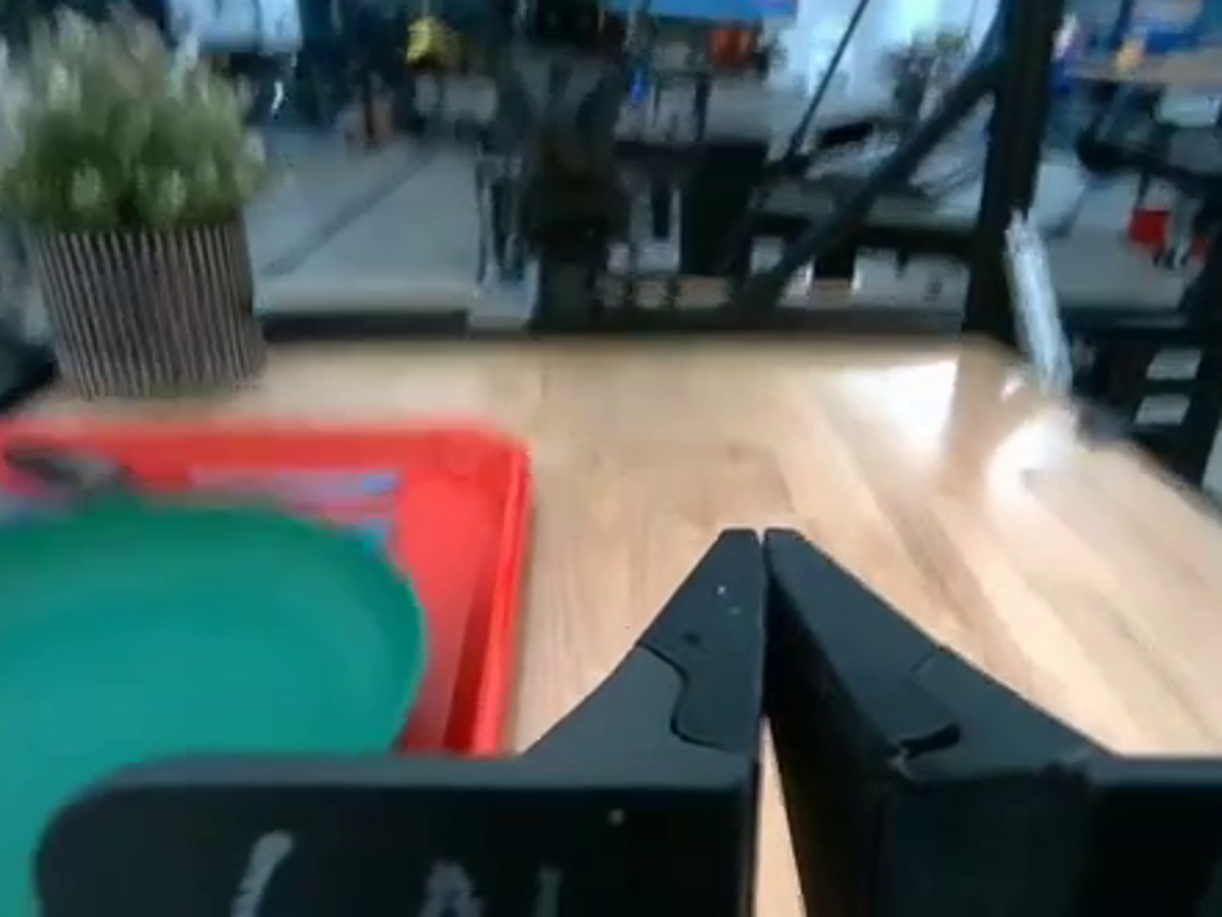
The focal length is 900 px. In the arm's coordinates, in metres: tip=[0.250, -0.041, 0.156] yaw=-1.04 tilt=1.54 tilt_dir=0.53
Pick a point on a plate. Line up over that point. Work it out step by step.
Plate: pixel (37, 669)
Where the gripper would land: below the picture
Gap right in the picture: about -0.252 m
Gap up in the picture: about 0.184 m
Picture right, in the arm's axes = (cos(yaw), sin(yaw)) = (cos(-1.04), sin(-1.04)) = (0.506, -0.862)
Picture up, in the arm's axes = (-sin(yaw), cos(yaw)) = (0.862, 0.506)
Move = gap right * picture right + gap up * picture up = -0.252 * (0.506, -0.862) + 0.184 * (0.862, 0.506) = (0.031, 0.310) m
Goal = tip + move = (0.250, -0.041) + (0.031, 0.310) = (0.281, 0.269) m
Distance to move = sqrt(0.031^2 + 0.310^2) = 0.312 m
Lined up before the move (within 0.02 m)? 0.312 >= 0.02, so no
